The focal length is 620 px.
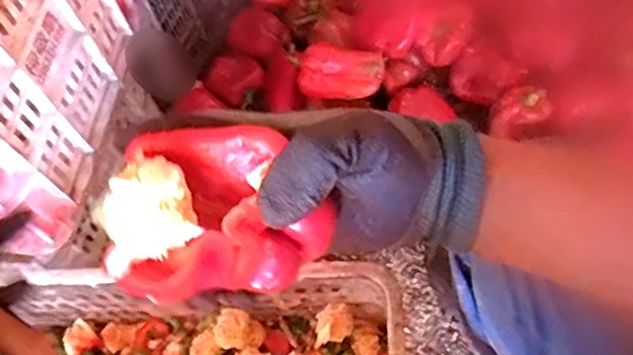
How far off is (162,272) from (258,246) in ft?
0.193

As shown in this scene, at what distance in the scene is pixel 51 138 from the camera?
24.86 inches

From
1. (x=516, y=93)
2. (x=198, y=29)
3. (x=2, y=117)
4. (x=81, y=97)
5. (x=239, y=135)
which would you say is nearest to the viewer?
(x=239, y=135)

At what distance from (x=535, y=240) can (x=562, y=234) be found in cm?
1.5

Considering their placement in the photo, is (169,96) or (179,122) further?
(169,96)

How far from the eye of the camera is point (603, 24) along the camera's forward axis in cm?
109.5

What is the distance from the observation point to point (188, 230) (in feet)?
1.001

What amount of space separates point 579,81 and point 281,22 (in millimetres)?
597

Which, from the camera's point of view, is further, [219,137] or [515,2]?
[515,2]

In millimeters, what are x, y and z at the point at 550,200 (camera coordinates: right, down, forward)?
(130, 13, 343)

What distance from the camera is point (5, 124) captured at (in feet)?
1.821

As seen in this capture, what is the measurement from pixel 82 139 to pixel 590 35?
2.954 ft

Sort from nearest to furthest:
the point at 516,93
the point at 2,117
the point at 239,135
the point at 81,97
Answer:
the point at 239,135 → the point at 2,117 → the point at 81,97 → the point at 516,93

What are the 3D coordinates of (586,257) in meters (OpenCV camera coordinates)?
(0.152, 0.045, 0.348)

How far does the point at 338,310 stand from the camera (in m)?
0.691

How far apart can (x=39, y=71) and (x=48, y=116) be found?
44 millimetres

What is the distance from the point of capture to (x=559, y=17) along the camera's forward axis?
1119 millimetres

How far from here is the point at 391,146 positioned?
307 millimetres

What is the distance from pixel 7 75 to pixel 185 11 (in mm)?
495

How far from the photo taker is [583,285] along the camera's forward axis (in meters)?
0.355

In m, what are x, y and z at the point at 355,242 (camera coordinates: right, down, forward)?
(0.022, 0.036, 0.349)

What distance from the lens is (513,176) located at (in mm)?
343

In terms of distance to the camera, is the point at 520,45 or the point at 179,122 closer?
the point at 179,122
